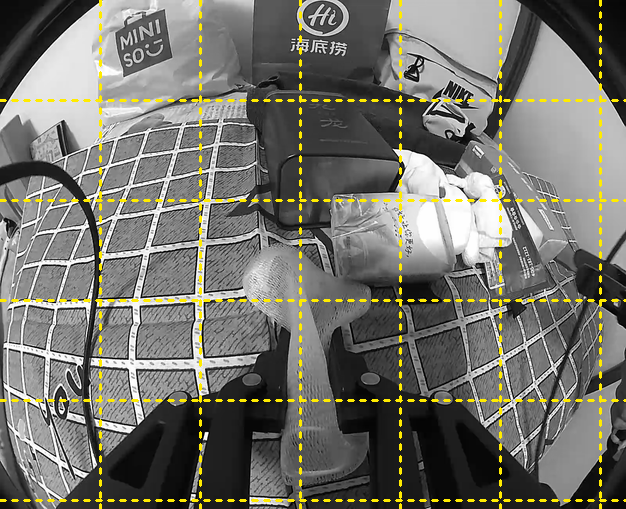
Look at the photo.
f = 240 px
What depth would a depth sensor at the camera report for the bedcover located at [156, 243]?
14.3 cm.

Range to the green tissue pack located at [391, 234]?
13.2 cm.

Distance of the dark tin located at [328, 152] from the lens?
11.9 cm.

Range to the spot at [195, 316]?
12.1 cm.

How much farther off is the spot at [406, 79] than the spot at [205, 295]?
19.4 cm.

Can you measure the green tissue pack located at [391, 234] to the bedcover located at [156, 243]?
15.4 cm.

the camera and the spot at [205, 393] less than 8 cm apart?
No.

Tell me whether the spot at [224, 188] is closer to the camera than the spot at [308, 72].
Yes.

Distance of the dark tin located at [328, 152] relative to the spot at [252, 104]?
12.7 cm.

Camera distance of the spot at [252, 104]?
18.0 cm.

